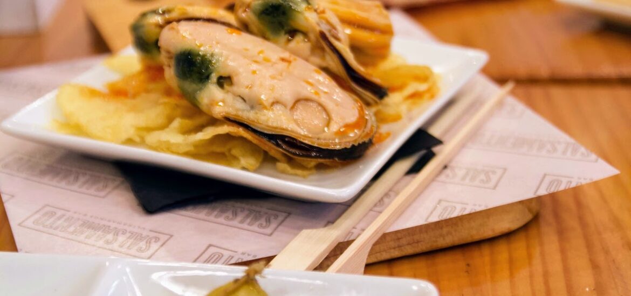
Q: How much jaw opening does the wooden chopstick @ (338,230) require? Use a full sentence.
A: For the wooden chopstick @ (338,230), the width is 0.5 centimetres.
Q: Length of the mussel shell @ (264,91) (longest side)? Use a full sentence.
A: Measured along its longest side, the mussel shell @ (264,91) is about 8.3 centimetres.
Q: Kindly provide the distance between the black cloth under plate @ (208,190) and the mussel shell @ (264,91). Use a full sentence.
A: The direct distance between the black cloth under plate @ (208,190) and the mussel shell @ (264,91) works out to 4.1 centimetres.
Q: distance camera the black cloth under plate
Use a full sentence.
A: Looking through the camera, the black cloth under plate is about 31.1 centimetres away.
